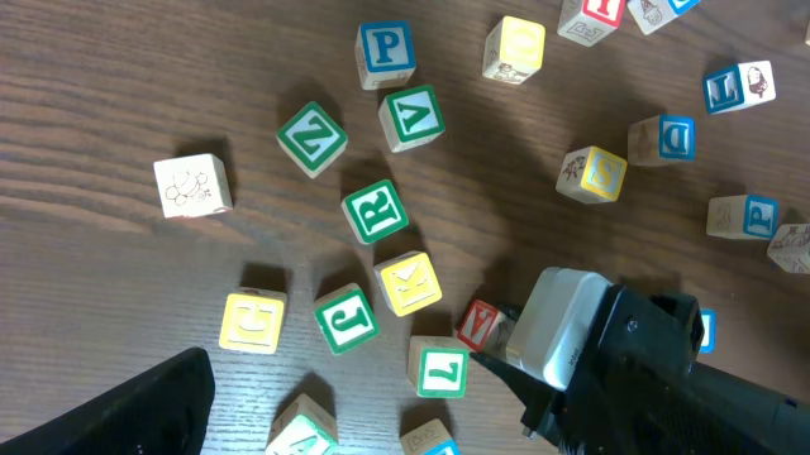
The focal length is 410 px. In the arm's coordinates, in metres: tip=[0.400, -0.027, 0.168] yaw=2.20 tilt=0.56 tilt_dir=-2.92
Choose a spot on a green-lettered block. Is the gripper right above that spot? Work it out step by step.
Green-lettered block: at (344, 316)
Where the gripper would land: (346, 298)
Offset right in the picture ≈ -0.001 m
Offset up in the picture ≈ -0.010 m
Picture right, in the arm's axes = (cos(yaw), sin(yaw)) = (cos(2.20), sin(2.20)) = (-0.589, 0.808)
Picture up, in the arm's axes = (-sin(yaw), cos(yaw)) = (-0.808, -0.589)
Move = offset right · picture right + offset up · picture up = -0.001 · (-0.589, 0.808) + (-0.010) · (-0.808, -0.589) = (0.009, 0.005) m
Target = tip + move = (0.400, -0.027) + (0.009, 0.005) = (0.409, -0.022) m
Distance to move = √(0.009² + 0.005²) = 0.010 m
Lined up (within 0.02 m)? 0.010 < 0.02, so yes
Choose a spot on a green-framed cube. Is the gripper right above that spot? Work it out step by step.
Green-framed cube: at (313, 139)
Where the gripper would land: (346, 298)
Offset right in the picture ≈ -0.021 m
Offset up in the picture ≈ 0.091 m
Picture right, in the arm's axes = (cos(yaw), sin(yaw)) = (cos(2.20), sin(2.20)) = (-0.589, 0.808)
Picture up, in the arm's axes = (-sin(yaw), cos(yaw)) = (-0.808, -0.589)
Move = offset right · picture right + offset up · picture up = -0.021 · (-0.589, 0.808) + 0.091 · (-0.808, -0.589) = (-0.061, -0.071) m
Target = tip + move = (0.400, -0.027) + (-0.061, -0.071) = (0.339, -0.098) m
Distance to move = √((-0.061)² + (-0.071)²) = 0.094 m
Lined up (within 0.02 m)? 0.094 ≥ 0.02, so no
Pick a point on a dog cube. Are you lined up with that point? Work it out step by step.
Dog cube: at (190, 176)
Where the gripper would land: (346, 298)
Offset right in the picture ≈ -0.084 m
Offset up in the picture ≈ 0.066 m
Picture right, in the arm's axes = (cos(yaw), sin(yaw)) = (cos(2.20), sin(2.20)) = (-0.589, 0.808)
Picture up, in the arm's axes = (-sin(yaw), cos(yaw)) = (-0.808, -0.589)
Move = offset right · picture right + offset up · picture up = -0.084 · (-0.589, 0.808) + 0.066 · (-0.808, -0.589) = (-0.004, -0.107) m
Target = tip + move = (0.400, -0.027) + (-0.004, -0.107) = (0.396, -0.134) m
Distance to move = √((-0.004)² + (-0.107)²) = 0.107 m
Lined up (within 0.02 m)? 0.107 ≥ 0.02, so no
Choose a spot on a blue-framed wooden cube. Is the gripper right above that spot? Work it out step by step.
Blue-framed wooden cube: at (384, 46)
Where the gripper would land: (346, 298)
Offset right in the picture ≈ 0.019 m
Offset up in the picture ≈ 0.148 m
Picture right, in the arm's axes = (cos(yaw), sin(yaw)) = (cos(2.20), sin(2.20)) = (-0.589, 0.808)
Picture up, in the arm's axes = (-sin(yaw), cos(yaw)) = (-0.808, -0.589)
Move = offset right · picture right + offset up · picture up = 0.019 · (-0.589, 0.808) + 0.148 · (-0.808, -0.589) = (-0.131, -0.072) m
Target = tip + move = (0.400, -0.027) + (-0.131, -0.072) = (0.269, -0.099) m
Distance to move = √((-0.131)² + (-0.072)²) = 0.149 m
Lined up (within 0.02 m)? 0.149 ≥ 0.02, so no
